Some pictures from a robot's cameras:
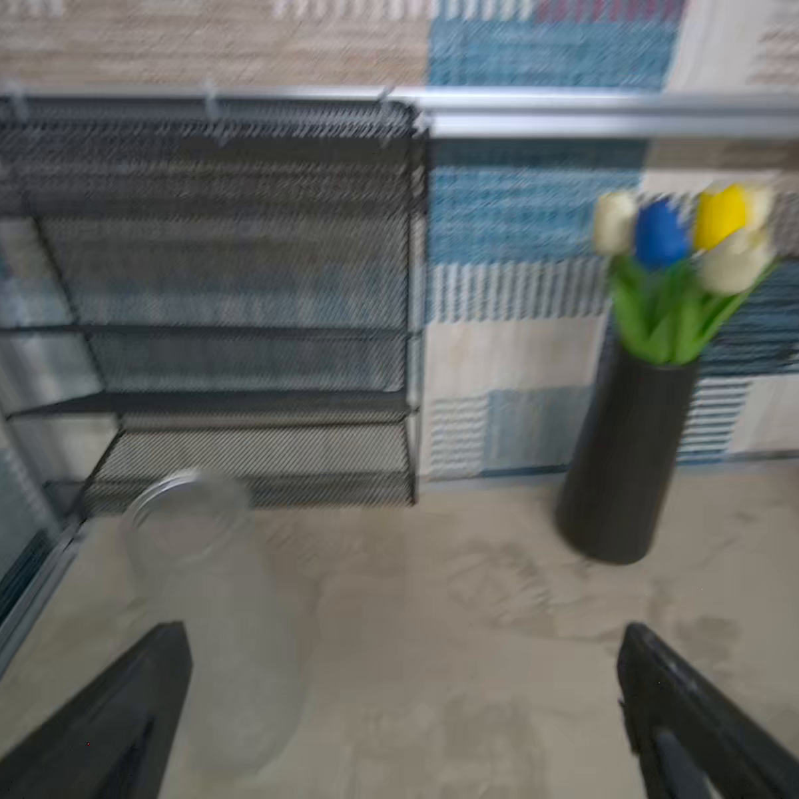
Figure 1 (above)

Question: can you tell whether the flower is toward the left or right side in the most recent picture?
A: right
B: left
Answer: A: right

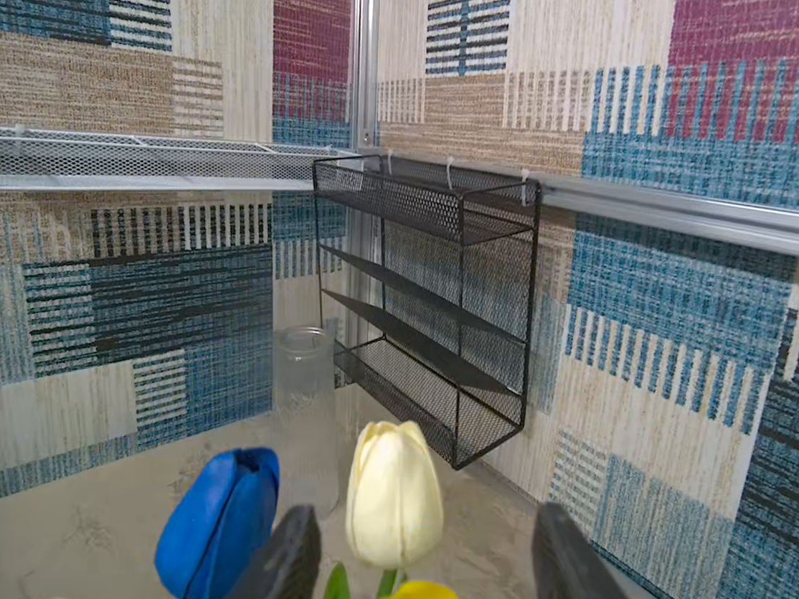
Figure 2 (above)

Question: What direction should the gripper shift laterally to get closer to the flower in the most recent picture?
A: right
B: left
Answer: B: left

